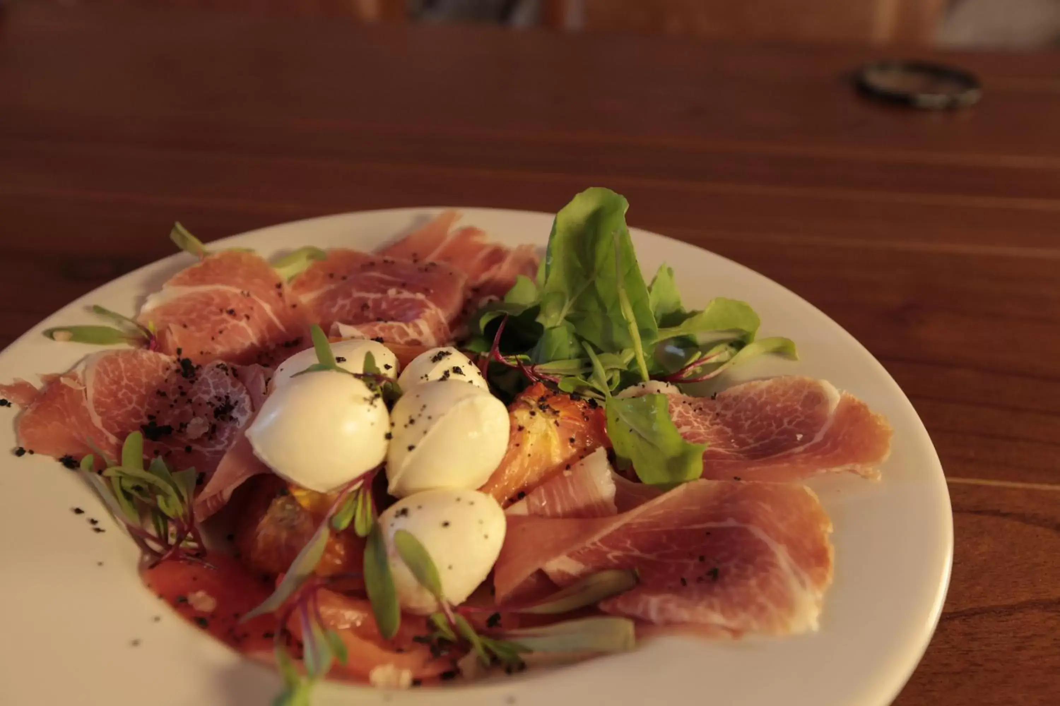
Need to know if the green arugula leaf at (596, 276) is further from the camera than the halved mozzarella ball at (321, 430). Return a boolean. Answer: True
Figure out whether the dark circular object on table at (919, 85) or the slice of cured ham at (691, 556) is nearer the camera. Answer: The slice of cured ham
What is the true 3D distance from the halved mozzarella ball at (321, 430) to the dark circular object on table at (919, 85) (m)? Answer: 0.488 metres
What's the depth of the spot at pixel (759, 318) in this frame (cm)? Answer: 38.4 centimetres
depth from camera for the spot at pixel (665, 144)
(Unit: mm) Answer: 591 millimetres
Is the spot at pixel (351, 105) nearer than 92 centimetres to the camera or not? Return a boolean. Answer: True
